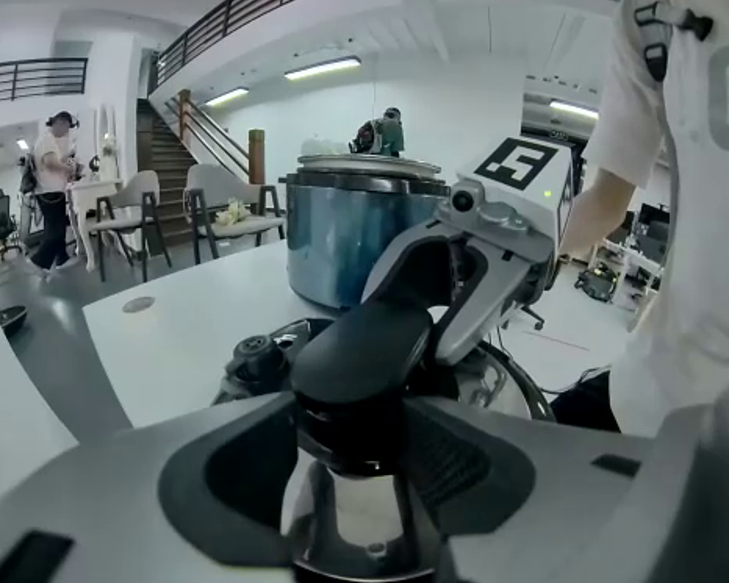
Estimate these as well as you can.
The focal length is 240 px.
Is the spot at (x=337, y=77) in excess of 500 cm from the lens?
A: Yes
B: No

B

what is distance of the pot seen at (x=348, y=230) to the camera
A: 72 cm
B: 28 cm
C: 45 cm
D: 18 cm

B

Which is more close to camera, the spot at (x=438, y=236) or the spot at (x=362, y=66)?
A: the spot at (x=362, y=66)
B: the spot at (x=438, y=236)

B

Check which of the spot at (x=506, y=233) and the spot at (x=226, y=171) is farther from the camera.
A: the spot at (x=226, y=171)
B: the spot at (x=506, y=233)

A

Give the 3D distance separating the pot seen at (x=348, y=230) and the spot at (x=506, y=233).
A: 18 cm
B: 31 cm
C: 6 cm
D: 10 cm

A

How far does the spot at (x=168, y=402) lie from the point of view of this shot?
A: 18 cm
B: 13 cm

A

